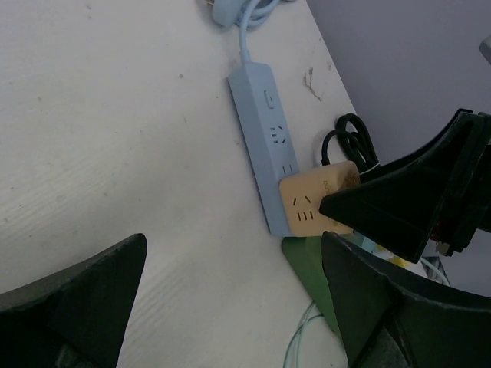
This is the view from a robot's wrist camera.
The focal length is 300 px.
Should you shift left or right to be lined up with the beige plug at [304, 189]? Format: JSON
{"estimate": "right"}
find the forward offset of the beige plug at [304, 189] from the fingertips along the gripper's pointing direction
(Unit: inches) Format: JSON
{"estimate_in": 3.5}
